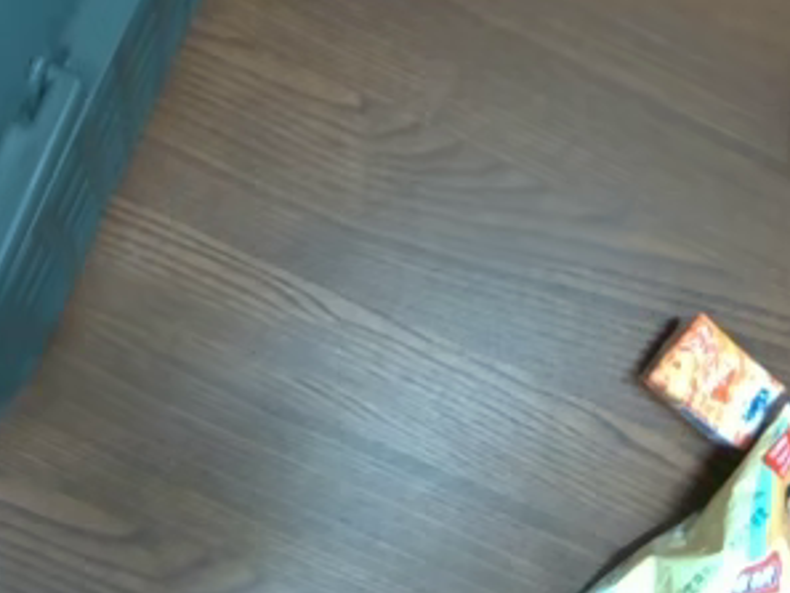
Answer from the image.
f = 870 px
**Width of the orange packet at x=706, y=378 greater than 4 centimeters?
1) No
2) Yes**
2

